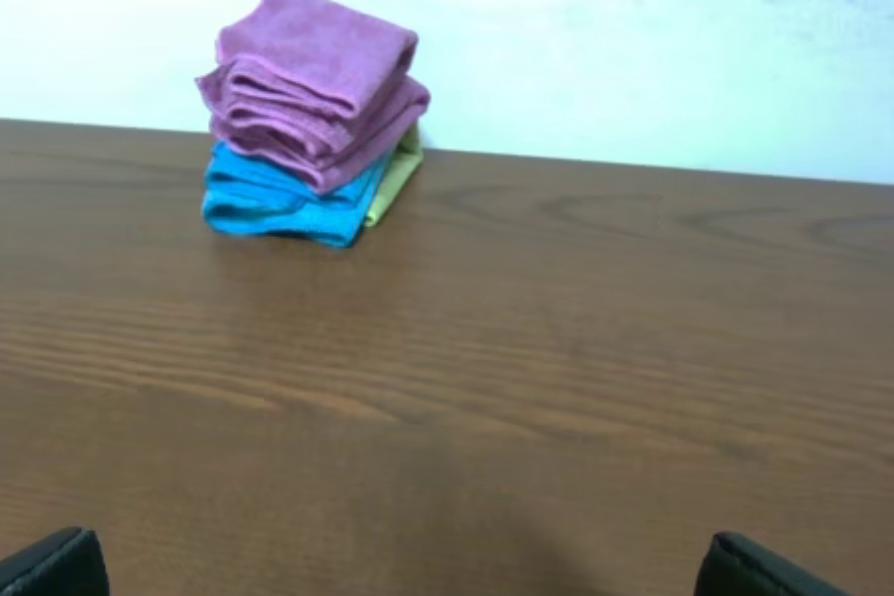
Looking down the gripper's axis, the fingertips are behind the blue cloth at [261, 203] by 38 centimeters.
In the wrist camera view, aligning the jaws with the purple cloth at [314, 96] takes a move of 5 centimeters left and 3 centimeters up.
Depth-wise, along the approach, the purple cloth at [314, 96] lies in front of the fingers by 36 centimeters.
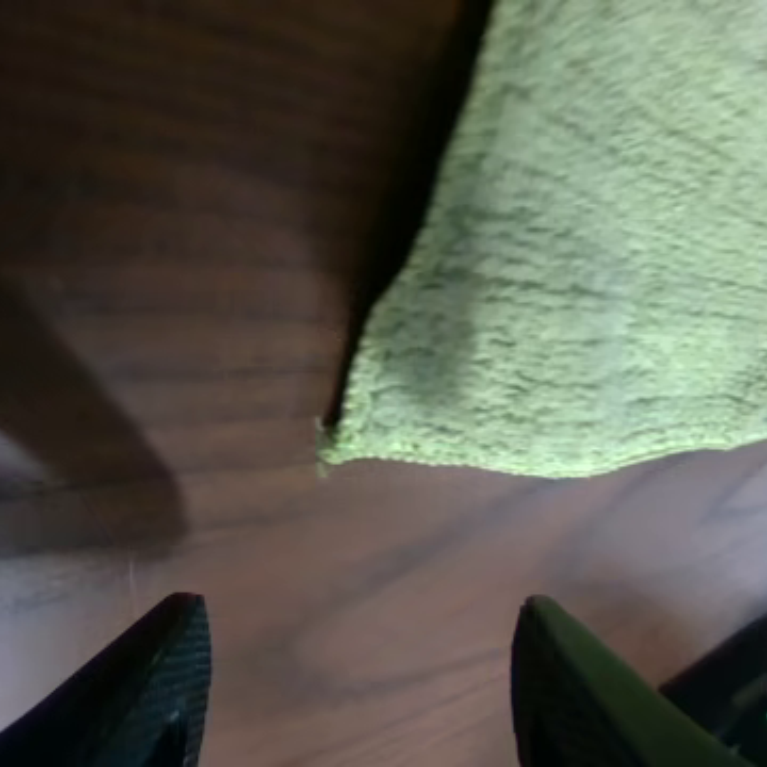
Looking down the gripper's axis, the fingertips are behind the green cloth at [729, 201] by 7 centimeters.
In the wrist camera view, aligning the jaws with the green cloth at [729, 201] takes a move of 7 centimeters right and 4 centimeters up.
